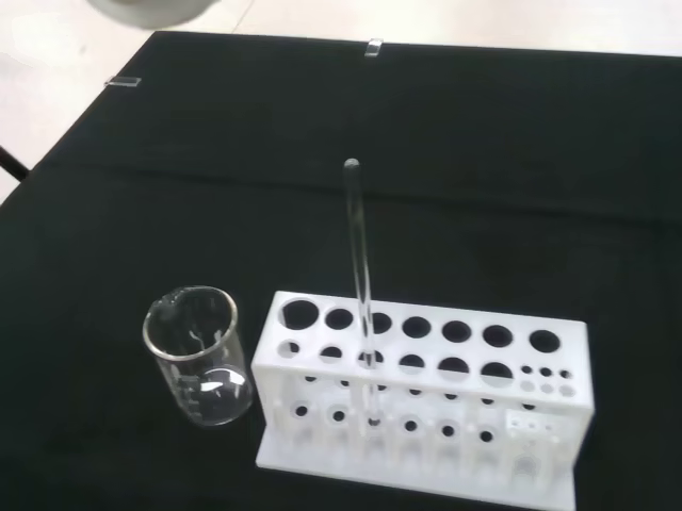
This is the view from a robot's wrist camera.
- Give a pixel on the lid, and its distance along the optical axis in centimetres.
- I can't find the lid in this picture.
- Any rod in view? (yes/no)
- Yes
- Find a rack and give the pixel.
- x=421, y=399
